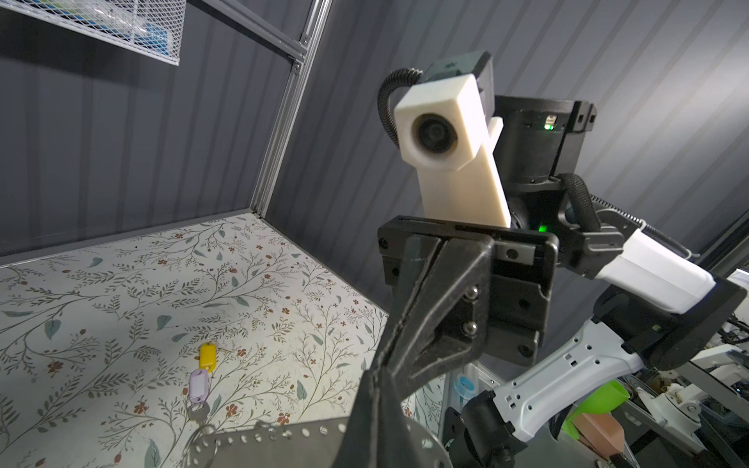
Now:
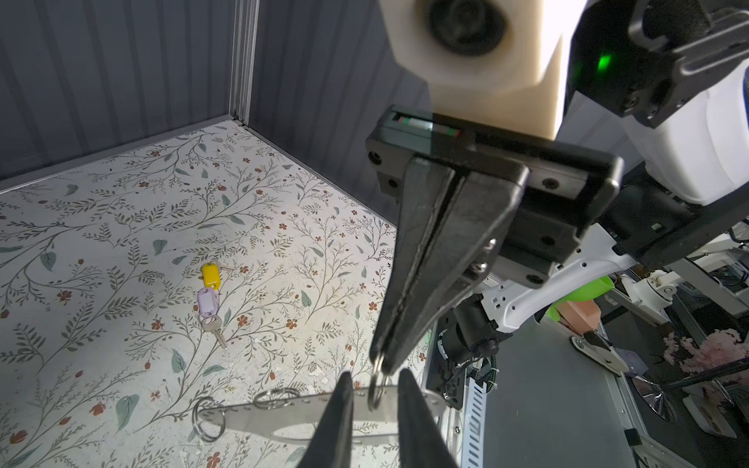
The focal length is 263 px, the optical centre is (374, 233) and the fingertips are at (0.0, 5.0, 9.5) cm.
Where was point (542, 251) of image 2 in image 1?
[524, 319]
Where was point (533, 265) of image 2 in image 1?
[521, 333]
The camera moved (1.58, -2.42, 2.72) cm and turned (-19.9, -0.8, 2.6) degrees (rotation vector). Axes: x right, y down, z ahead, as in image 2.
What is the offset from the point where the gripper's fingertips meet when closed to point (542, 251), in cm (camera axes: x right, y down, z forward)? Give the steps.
Match in image 1: (524, 319)
Lens distortion: small, but non-square pixels can throw off triangulation
Estimated depth ≈ 12.4 cm
Right of the camera = (x - centre x) × depth / focal length = (542 - 374) × 12.4 / 263 = 7.9 cm
Down from the camera = (y - centre y) × depth / focal length = (251 - 233) × 12.4 / 263 = 0.8 cm
From the fingertips = (right, down, depth) - fingertips = (7.9, 0.8, 12.4) - (0.0, 5.0, 9.5) = (7.9, -4.2, 2.9) cm
Would closing now pinch that exact spot? no
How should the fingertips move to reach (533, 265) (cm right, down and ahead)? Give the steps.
Match in image 1: (521, 333)
Lens distortion: small, but non-square pixels can throw off triangulation
Estimated depth ≈ 12.8 cm
Right of the camera = (x - centre x) × depth / focal length = (533 - 374) × 12.8 / 263 = 7.7 cm
Down from the camera = (y - centre y) × depth / focal length = (265 - 233) × 12.8 / 263 = 1.6 cm
From the fingertips = (right, down, depth) - fingertips = (7.7, 1.6, 12.8) - (0.0, 5.0, 9.5) = (7.7, -3.4, 3.3) cm
Would closing now pinch that exact spot? no
